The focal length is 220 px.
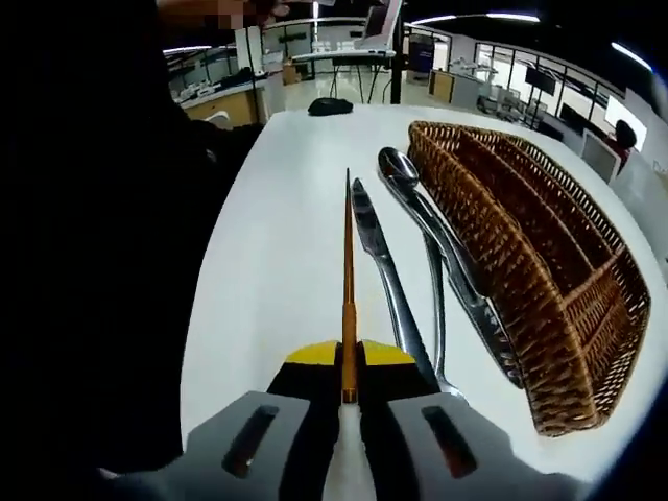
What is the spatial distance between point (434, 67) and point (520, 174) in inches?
255.03

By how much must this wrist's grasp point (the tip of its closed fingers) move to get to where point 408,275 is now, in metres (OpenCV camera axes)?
(0.034, -0.034, 0.023)

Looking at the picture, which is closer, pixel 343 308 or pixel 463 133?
pixel 343 308

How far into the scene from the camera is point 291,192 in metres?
0.223

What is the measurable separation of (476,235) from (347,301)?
113 mm

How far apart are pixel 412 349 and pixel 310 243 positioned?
0.109 metres

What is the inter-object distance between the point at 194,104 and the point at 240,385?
2213 millimetres

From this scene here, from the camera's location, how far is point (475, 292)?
13.9 centimetres

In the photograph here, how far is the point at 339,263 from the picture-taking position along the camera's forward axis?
15.9 centimetres

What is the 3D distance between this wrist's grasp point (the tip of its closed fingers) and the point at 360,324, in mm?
7

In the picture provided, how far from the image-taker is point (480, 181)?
0.231 metres

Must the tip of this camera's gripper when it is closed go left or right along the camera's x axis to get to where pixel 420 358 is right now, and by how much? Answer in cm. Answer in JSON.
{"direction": "right", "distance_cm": 3.2}

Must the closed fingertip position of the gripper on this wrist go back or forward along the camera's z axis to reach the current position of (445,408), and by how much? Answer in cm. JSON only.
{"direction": "back", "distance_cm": 7.7}

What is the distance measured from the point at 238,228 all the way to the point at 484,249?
0.699 feet

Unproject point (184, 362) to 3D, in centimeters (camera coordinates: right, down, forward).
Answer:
(-10.7, 7.9, 10.2)

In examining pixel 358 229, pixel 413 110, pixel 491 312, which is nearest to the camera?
pixel 491 312

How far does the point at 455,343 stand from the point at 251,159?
0.332m

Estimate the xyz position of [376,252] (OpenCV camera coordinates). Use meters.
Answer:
(0.024, 0.006, 0.166)

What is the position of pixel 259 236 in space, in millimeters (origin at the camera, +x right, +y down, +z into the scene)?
(-74, -7, 182)

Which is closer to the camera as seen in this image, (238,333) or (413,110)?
(238,333)

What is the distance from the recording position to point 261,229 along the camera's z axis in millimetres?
188

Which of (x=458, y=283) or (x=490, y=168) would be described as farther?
(x=490, y=168)

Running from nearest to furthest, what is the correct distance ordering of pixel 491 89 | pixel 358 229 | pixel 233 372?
1. pixel 233 372
2. pixel 358 229
3. pixel 491 89

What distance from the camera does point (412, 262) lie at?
0.159 m

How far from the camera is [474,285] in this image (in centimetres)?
14.2

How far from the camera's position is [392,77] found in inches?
22.70

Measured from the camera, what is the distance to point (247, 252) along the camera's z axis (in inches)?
6.69
